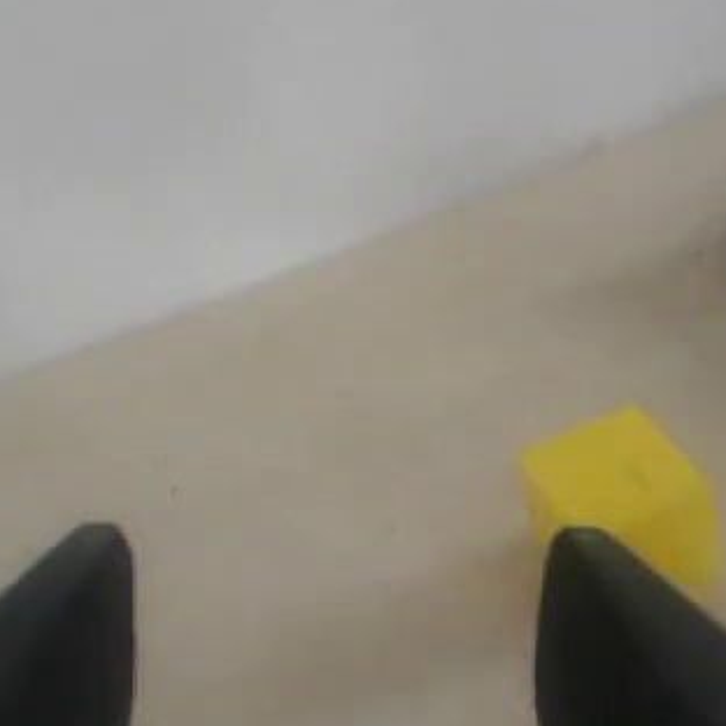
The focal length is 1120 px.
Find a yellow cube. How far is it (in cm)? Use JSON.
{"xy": [615, 478], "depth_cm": 48.9}
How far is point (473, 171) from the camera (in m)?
0.779
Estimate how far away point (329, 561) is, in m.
0.570
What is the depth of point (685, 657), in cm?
9.4
